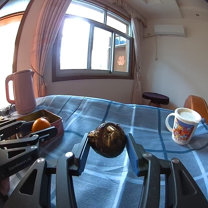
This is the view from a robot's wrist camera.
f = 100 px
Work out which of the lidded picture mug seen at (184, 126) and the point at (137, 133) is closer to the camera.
Between the point at (137, 133) and the lidded picture mug seen at (184, 126), the nearer to the camera turns out to be the lidded picture mug seen at (184, 126).
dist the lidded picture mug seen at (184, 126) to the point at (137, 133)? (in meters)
Going straight from the lidded picture mug seen at (184, 126) to the point at (137, 133) covers 0.15 m.
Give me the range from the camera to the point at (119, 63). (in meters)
The point at (119, 63) lies at roughly 2.04 m from the camera.
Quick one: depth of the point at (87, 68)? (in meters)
The z-distance from the camera to the point at (87, 68) is 1.50 m.
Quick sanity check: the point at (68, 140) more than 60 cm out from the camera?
Nope.
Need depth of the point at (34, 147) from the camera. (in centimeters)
In camera coordinates, the point at (34, 147) has a depth of 8 cm.
